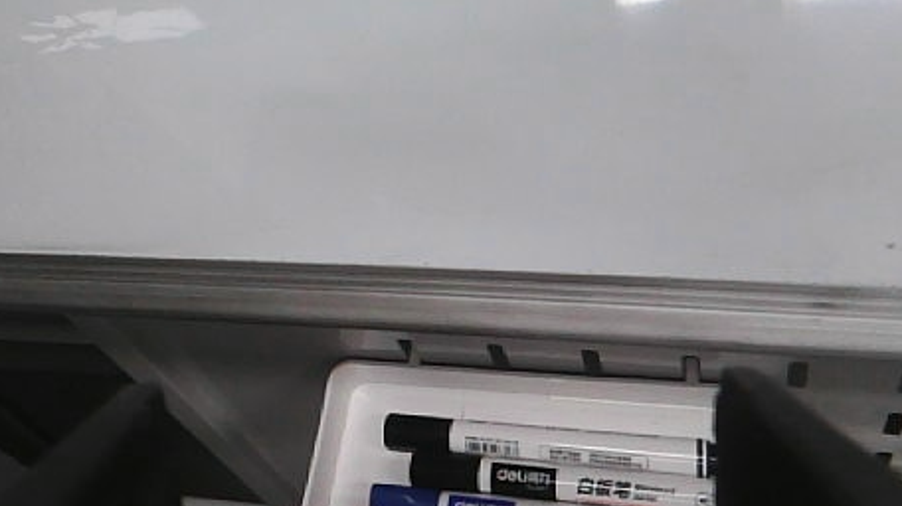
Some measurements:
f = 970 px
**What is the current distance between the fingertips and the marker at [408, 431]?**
Approximately 0.327 m

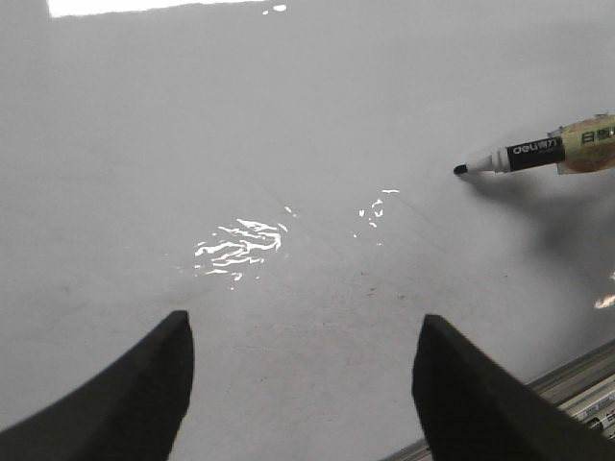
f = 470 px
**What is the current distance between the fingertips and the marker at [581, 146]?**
Approximately 0.205 m

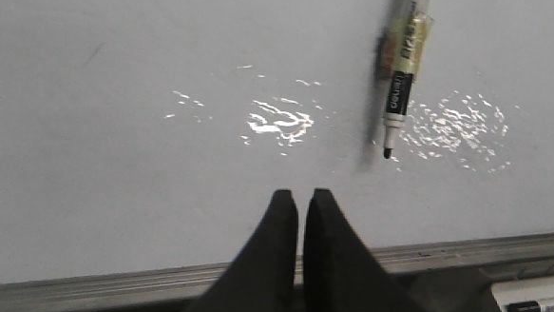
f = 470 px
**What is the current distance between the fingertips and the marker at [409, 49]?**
Approximately 0.210 m

